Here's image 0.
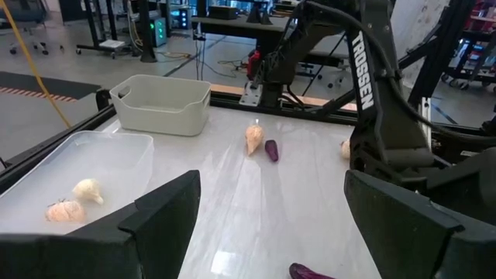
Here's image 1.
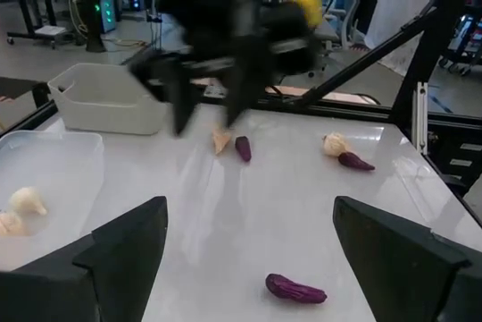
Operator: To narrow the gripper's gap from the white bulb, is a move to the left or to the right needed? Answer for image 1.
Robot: right
